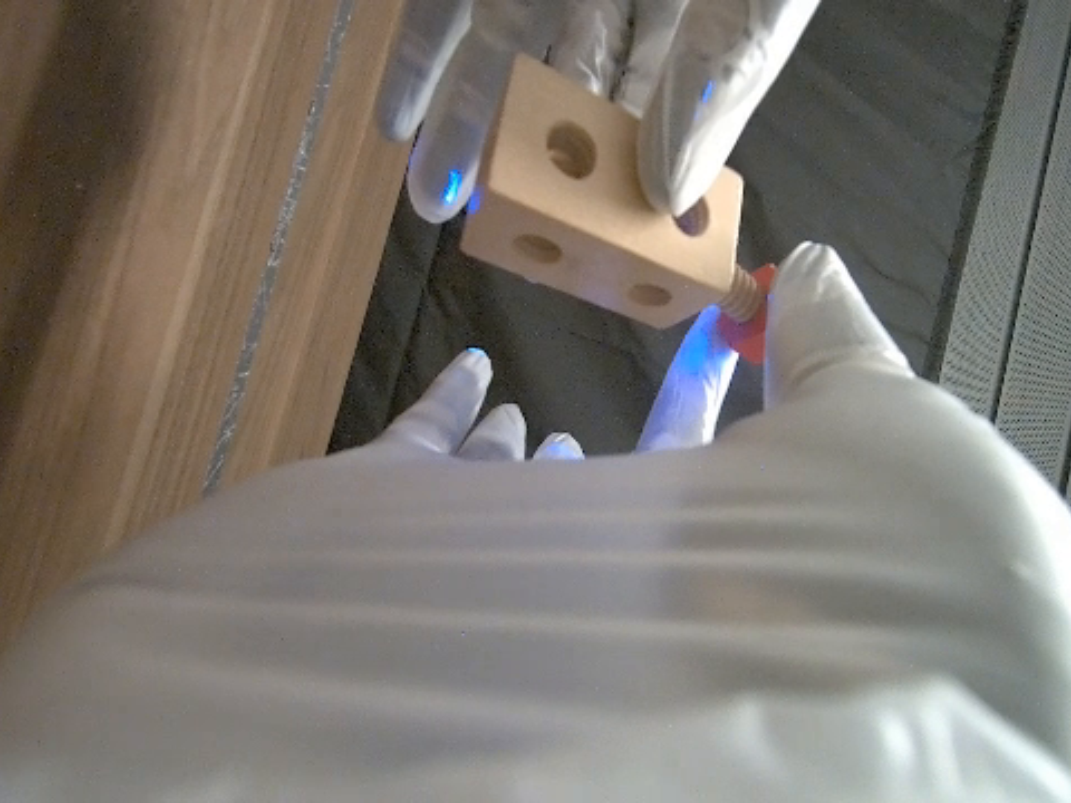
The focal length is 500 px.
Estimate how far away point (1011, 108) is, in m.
1.556
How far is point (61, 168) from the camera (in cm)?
15.0
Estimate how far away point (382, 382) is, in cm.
56.3
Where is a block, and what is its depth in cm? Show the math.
Position in the image: (603, 199)
Endpoints: (488, 153), (733, 248)
Size in the image = sqrt((733 - 488)^2 + (248 - 153)^2) = 263 px
True size ≈ 6.2 cm
Distance from the camera = focal length * true size / size in the image = 500 * 6.2 / 263 = 11.8 cm
